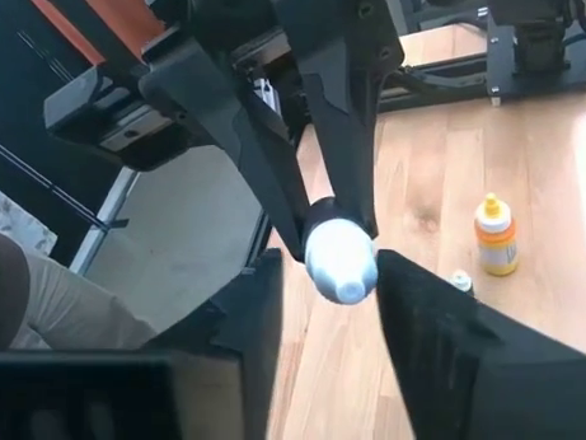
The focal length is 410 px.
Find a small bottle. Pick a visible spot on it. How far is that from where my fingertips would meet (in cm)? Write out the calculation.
Where the fingertips would meet: at (329, 278), depth ≈ 10.9 cm
Small bottle: at (496, 229), depth ≈ 36.4 cm
Ahead = object depth - fingertip depth = 36.4 - 10.9 = 25.5 cm
Right of the fingertips ≈ 17.4 cm
Down from the fingertips ≈ 0.0 cm
Straight-line distance = √(ahead² + right² + down²) = √(25.5² + 17.4² + 0.0²) = 30.9 cm
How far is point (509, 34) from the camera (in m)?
0.583
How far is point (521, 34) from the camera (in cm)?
49.9
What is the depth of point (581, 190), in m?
0.439
